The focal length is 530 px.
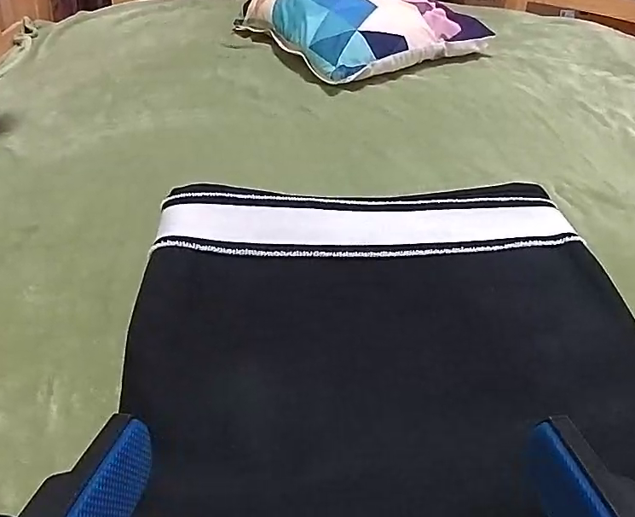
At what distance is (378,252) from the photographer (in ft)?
1.148

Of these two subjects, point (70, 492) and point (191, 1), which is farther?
point (191, 1)

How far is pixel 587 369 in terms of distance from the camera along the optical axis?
0.294 metres

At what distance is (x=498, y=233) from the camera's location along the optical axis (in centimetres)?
36.4

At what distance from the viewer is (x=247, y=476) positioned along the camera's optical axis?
0.247m

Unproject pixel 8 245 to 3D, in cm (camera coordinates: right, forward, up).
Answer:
(-30.0, 44.4, 1.5)

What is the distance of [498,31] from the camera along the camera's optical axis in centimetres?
98.0

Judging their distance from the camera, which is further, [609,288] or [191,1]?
[191,1]

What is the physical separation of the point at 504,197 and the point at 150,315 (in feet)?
0.893

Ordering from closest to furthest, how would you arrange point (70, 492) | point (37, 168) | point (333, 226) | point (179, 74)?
point (70, 492) → point (333, 226) → point (37, 168) → point (179, 74)

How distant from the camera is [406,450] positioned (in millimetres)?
260

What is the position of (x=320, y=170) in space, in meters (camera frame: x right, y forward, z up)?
(0.003, 0.542, 0.092)

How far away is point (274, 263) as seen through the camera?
34.1 centimetres

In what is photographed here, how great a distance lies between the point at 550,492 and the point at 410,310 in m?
0.235

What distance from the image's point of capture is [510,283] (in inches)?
13.27

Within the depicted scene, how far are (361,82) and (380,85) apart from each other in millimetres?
29

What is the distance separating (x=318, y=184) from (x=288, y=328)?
0.235m

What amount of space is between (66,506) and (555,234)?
371 millimetres

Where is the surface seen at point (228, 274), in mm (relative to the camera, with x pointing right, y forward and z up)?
(-57, 336, -10)

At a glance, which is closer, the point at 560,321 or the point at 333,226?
the point at 560,321

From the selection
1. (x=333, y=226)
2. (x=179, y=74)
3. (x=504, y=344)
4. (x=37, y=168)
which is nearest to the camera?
(x=504, y=344)

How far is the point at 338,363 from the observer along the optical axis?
0.301 m

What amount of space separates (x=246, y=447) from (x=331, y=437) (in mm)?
45
